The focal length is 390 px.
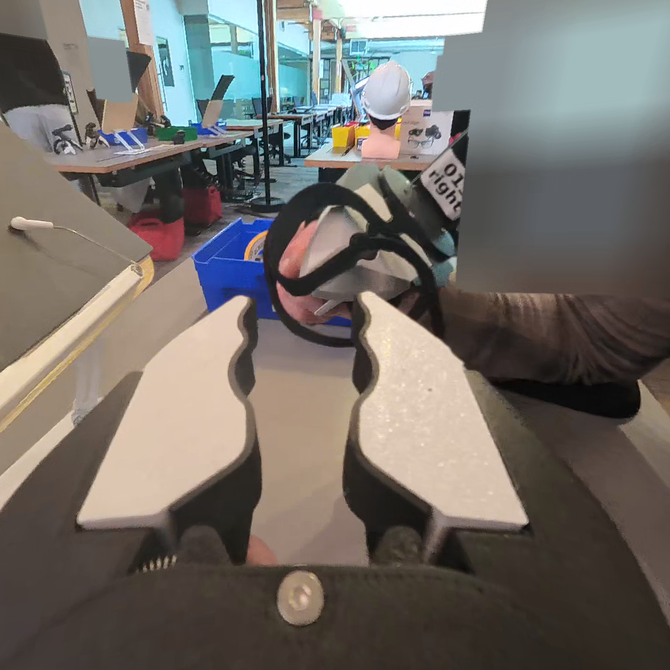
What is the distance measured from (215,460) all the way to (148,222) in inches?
117.42

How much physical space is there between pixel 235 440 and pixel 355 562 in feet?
0.92

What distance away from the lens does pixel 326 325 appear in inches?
23.66

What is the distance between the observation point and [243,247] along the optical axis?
0.75m

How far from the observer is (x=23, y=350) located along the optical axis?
0.22 m

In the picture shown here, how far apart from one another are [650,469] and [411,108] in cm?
192.4

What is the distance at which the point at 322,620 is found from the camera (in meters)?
0.05

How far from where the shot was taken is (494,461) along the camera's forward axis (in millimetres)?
74

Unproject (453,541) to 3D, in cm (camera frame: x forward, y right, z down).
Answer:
(6.2, 1.8, 3.2)

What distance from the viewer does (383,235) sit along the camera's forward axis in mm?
198

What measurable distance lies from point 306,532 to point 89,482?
292mm

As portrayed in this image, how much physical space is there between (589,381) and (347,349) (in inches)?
10.97

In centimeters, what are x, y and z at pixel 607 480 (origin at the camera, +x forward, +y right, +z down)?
(38.5, 25.1, 13.5)

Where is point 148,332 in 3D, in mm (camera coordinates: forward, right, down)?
(568, -288, -4)

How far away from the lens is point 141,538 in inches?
2.26

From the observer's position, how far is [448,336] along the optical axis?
0.38 m

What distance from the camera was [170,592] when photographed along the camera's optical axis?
0.05 metres

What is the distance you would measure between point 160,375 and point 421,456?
0.06 metres
